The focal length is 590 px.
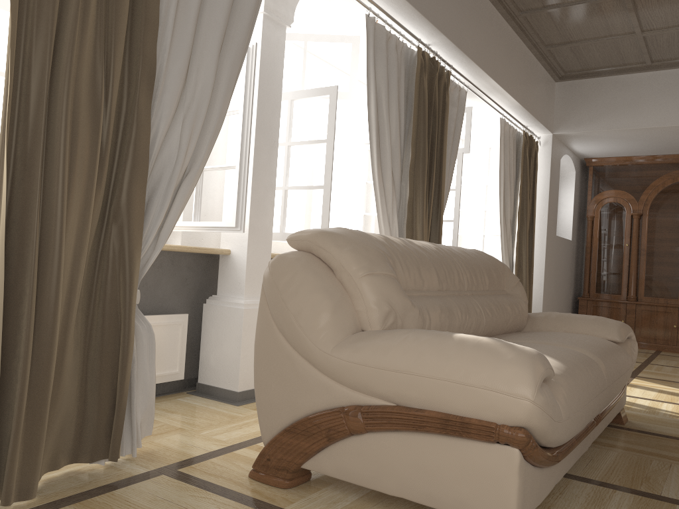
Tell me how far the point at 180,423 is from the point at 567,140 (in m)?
5.44

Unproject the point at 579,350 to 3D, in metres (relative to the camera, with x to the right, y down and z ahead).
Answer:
(1.01, 0.40, 2.48)

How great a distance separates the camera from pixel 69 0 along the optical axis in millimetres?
1795

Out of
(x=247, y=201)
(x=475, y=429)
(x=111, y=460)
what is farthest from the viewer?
(x=247, y=201)

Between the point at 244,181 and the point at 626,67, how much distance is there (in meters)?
4.68

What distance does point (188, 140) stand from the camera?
228cm

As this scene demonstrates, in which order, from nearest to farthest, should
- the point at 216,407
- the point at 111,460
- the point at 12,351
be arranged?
the point at 12,351 < the point at 111,460 < the point at 216,407

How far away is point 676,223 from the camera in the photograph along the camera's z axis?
6.85m

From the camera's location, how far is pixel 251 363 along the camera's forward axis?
314 cm

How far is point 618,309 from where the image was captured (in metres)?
7.11

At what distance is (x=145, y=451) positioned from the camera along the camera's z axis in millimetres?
2237

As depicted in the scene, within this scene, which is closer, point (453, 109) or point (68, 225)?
point (68, 225)

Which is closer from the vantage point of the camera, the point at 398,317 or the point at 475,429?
the point at 475,429

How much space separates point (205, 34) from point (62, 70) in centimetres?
75

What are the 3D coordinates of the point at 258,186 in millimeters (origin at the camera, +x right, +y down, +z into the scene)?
(-441, -369, 3193)

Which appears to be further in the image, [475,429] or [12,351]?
[12,351]

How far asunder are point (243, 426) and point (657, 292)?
599 cm

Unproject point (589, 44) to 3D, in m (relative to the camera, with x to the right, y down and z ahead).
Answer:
(2.27, -1.91, 5.34)

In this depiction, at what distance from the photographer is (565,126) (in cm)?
620

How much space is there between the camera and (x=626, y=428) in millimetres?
3069

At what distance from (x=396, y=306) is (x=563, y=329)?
1.55 metres

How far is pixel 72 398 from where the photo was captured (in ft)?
6.36

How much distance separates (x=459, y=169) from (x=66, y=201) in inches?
150
